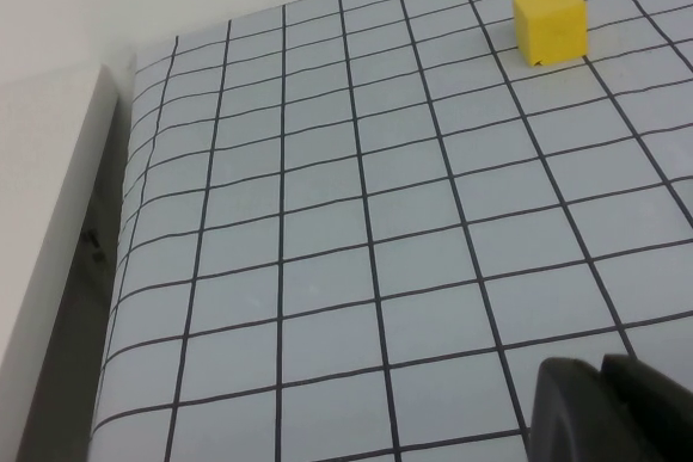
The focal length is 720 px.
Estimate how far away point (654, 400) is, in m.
0.096
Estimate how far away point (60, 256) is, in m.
0.484
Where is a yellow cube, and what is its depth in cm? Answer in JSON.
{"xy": [551, 23], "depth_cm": 44.0}
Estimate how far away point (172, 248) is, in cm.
41.5
